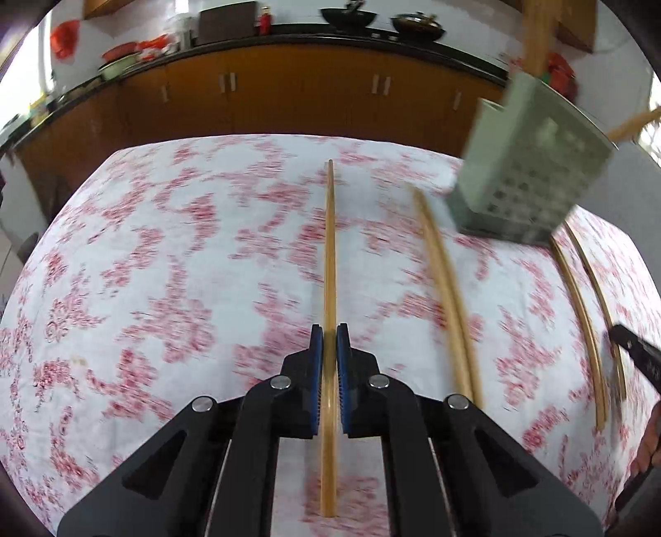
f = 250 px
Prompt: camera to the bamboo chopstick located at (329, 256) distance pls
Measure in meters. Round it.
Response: 0.16 meters.

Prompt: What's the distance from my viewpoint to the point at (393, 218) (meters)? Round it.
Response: 0.20 meters.

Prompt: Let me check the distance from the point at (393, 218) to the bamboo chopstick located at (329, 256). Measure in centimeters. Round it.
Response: 7 centimeters.

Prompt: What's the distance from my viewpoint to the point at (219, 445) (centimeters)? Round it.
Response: 6 centimeters.

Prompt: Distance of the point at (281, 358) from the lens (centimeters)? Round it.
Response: 12 centimeters.

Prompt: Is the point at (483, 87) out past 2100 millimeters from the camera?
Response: No.

